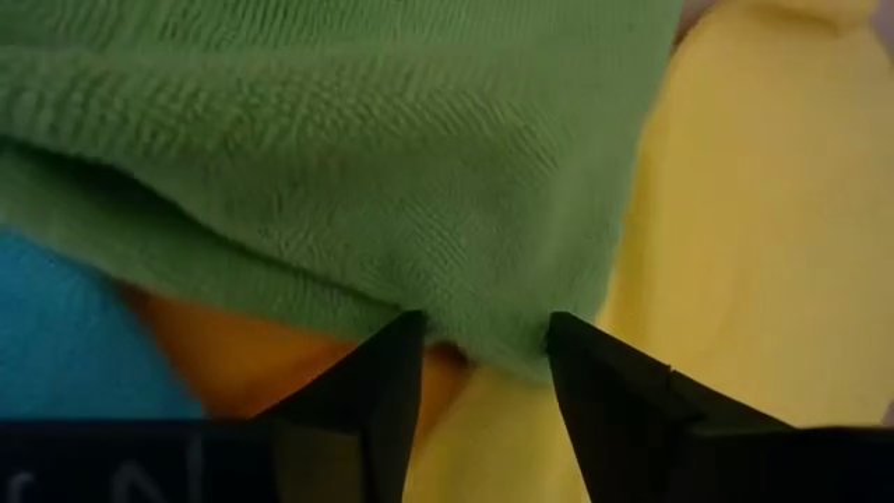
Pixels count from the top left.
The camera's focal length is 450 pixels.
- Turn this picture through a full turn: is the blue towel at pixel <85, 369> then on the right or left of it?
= left
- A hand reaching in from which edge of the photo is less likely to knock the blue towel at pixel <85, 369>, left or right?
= right
